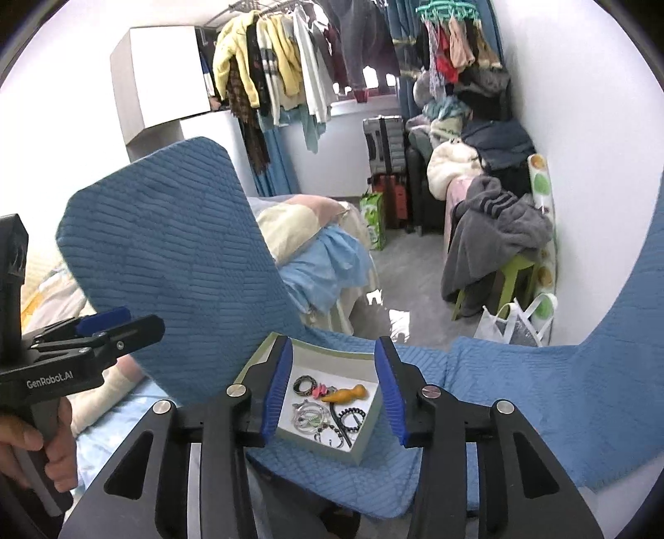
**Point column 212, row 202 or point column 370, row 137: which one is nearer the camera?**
Point column 212, row 202.

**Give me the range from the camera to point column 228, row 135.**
2.08 meters.

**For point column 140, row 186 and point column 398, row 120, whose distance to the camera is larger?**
Point column 398, row 120.

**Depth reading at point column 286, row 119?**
1.82 meters.

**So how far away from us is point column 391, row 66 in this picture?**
1.08 meters.

